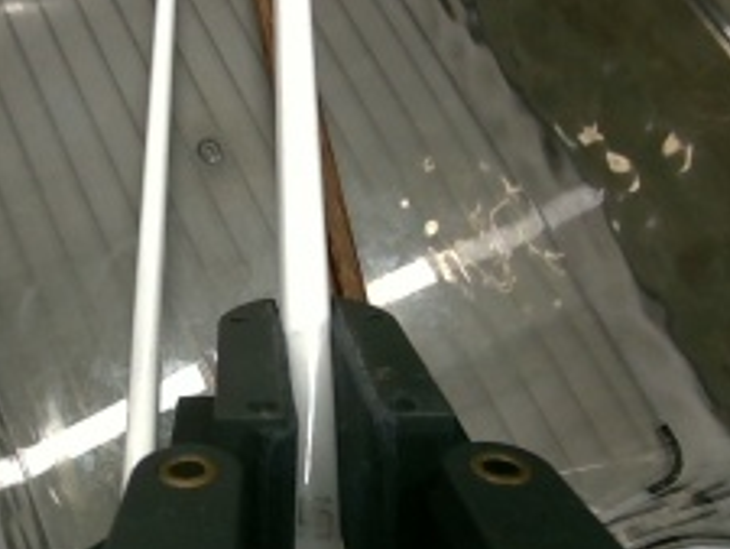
distance camera the spot at (556,511)

Around 6.6 centimeters.

I need to know: is the spot at (47,209) over 9 centimeters from the camera?

Yes.

The spot at (47,209) to the spot at (621,274), how far?

Around 15.3 centimeters.

Tell me how far into the scene the spot at (595,280) sits, measured from the camera.

Around 19.8 centimeters.

what depth is the spot at (621,274) at

Around 20.0 centimeters.

Find the real distance, not the image one, between the spot at (689,505) and the spot at (355,151).

Around 12.2 centimeters.

